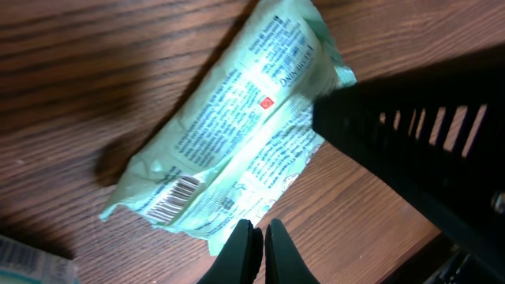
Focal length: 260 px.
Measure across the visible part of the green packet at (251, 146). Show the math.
Real size ≈ 6.6 cm
Edges: (191, 97), (293, 181)
Size in the image = sqrt((293 - 191)^2 + (181 - 97)^2) = 132 px
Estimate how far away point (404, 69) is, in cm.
18.7
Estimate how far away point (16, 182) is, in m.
0.099
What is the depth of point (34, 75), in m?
0.090
